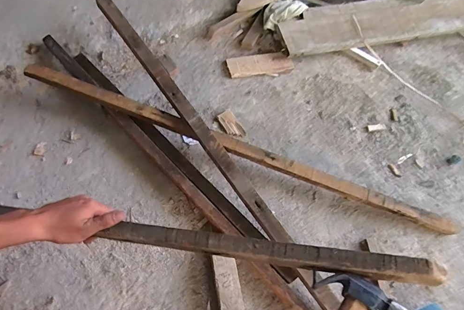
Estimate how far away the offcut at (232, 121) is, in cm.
77.8
